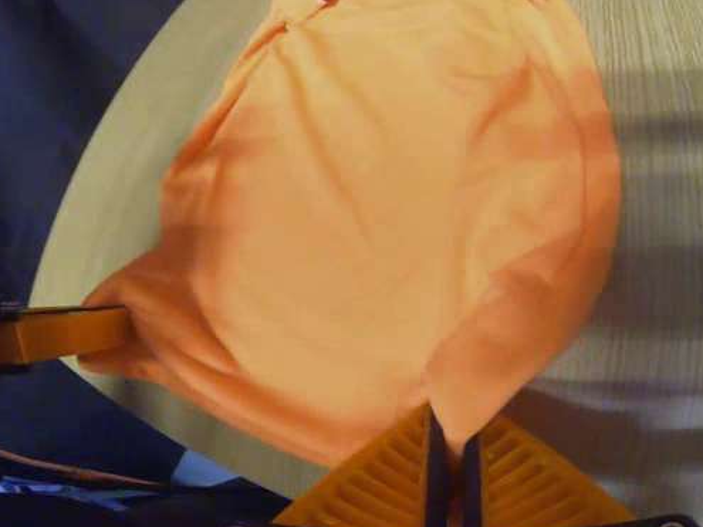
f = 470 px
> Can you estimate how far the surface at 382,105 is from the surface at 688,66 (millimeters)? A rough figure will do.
164
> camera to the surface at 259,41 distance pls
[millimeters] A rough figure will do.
333
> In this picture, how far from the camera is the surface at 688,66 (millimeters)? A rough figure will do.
150
